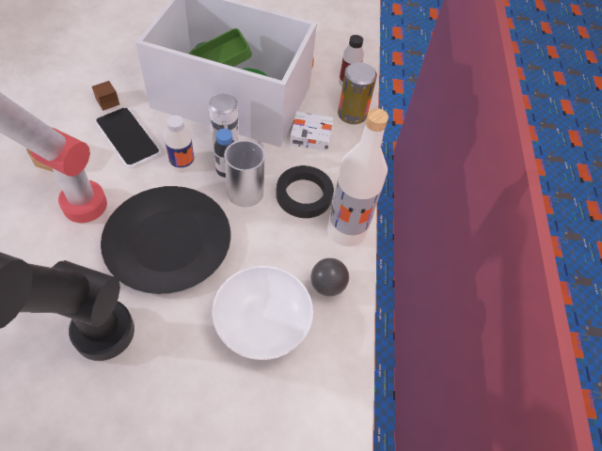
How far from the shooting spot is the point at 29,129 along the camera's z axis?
756 millimetres

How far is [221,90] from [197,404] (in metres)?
0.583

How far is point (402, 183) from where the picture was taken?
2.026 meters

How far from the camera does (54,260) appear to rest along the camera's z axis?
0.934 meters

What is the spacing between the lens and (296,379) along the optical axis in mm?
851

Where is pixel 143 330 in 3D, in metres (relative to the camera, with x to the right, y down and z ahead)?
(-0.259, 0.172, 0.877)

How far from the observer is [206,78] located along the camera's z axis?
102.8 centimetres

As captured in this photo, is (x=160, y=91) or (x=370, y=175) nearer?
(x=370, y=175)

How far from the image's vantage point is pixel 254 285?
920mm

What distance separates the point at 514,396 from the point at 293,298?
1.289 feet

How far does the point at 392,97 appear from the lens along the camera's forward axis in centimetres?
249.2

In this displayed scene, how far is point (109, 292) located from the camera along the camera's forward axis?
74.4 cm

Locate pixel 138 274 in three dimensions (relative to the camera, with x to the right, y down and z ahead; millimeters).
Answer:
(-280, 85, 920)

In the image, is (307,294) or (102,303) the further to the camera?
(307,294)

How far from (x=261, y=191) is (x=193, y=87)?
0.254m

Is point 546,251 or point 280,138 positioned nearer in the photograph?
point 546,251

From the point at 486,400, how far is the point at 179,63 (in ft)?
2.794
